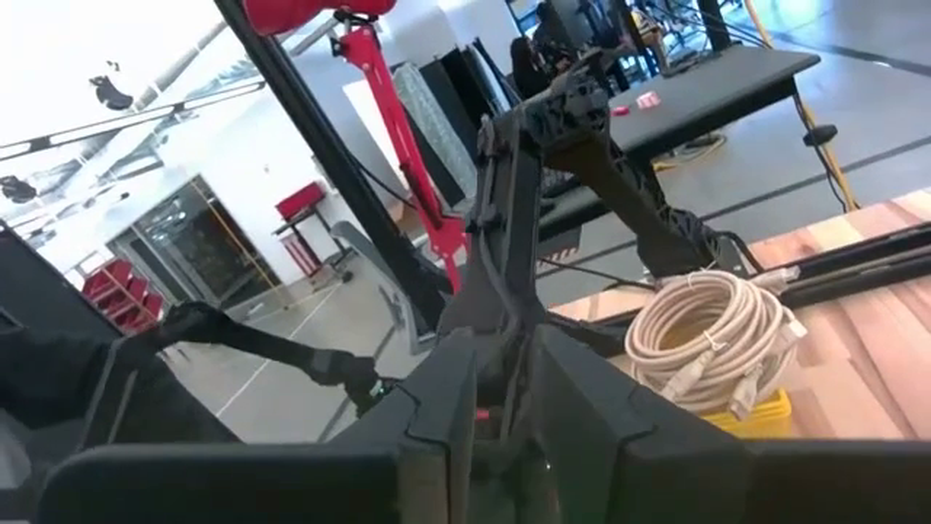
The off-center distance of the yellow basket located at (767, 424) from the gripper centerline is 268 mm right.
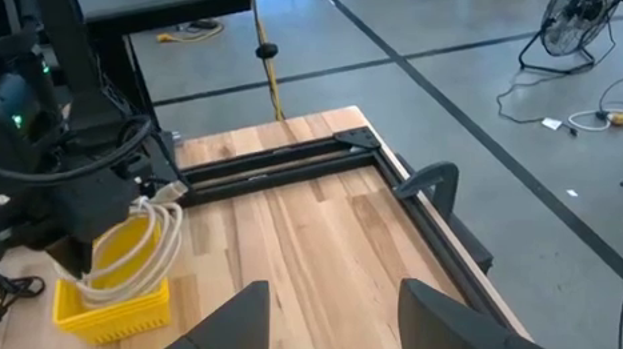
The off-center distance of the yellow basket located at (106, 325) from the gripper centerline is 213 mm left.
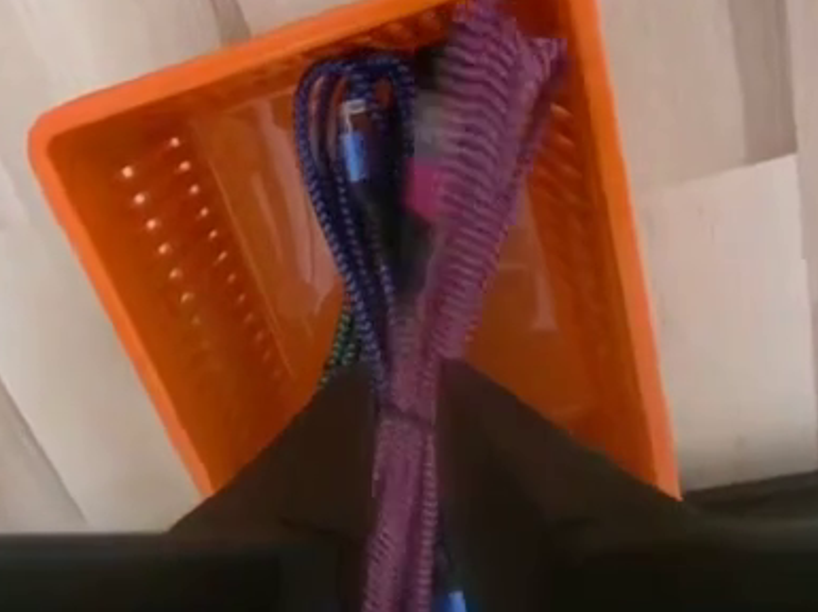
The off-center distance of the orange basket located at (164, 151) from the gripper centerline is 58 mm left.
